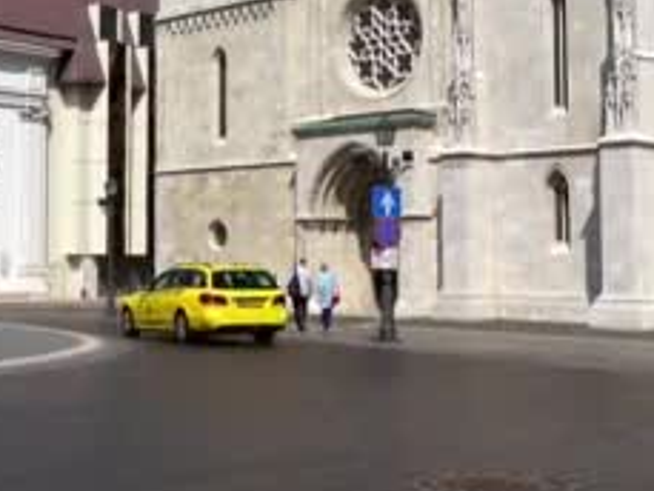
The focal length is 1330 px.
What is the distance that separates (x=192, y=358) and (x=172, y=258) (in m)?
29.8

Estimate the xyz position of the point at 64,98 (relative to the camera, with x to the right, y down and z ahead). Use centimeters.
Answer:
(-1238, -691, 6159)

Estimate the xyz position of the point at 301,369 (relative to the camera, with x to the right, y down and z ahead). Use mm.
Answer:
(-389, 1819, 19674)

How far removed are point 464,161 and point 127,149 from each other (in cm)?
2349

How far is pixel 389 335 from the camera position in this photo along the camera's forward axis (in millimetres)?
27515

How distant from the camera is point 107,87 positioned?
198ft

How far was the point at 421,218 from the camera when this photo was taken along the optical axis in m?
41.7

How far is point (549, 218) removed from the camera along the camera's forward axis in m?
39.5

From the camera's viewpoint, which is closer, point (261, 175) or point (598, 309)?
point (598, 309)

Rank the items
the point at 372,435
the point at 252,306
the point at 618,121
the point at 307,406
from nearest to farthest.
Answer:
1. the point at 372,435
2. the point at 307,406
3. the point at 252,306
4. the point at 618,121

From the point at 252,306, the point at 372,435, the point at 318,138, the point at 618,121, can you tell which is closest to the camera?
the point at 372,435

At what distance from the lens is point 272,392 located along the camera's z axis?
51.7ft

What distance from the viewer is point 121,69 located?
60042mm

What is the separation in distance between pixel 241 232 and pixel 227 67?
635cm

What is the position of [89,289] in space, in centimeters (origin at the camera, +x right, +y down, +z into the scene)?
(-1072, 200, 5964)

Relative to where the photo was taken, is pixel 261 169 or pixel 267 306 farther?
pixel 261 169

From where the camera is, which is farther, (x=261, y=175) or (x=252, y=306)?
(x=261, y=175)

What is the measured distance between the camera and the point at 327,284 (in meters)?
31.8

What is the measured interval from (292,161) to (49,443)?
119 feet

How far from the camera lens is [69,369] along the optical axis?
18.0 m

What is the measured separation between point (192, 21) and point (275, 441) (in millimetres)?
40898

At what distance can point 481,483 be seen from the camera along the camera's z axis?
29.9 ft

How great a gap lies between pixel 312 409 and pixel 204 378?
4067 millimetres
